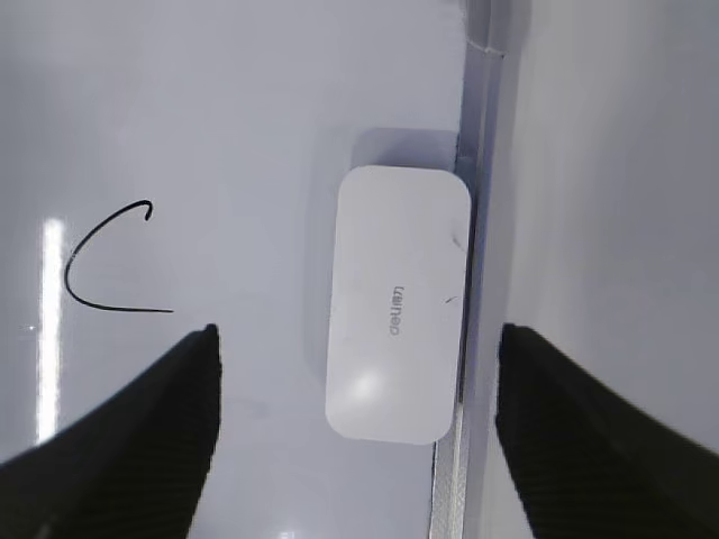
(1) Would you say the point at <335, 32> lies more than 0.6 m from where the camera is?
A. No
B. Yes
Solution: A. No
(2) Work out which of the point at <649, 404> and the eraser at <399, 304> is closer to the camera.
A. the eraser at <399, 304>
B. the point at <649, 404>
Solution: A. the eraser at <399, 304>
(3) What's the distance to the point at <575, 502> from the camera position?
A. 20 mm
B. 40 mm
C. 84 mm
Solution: C. 84 mm
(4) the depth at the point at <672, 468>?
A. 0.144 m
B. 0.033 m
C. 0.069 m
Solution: C. 0.069 m
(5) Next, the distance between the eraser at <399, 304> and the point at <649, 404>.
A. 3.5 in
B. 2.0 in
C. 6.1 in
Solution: C. 6.1 in
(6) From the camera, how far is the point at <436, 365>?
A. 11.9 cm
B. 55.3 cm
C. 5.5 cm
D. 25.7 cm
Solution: D. 25.7 cm
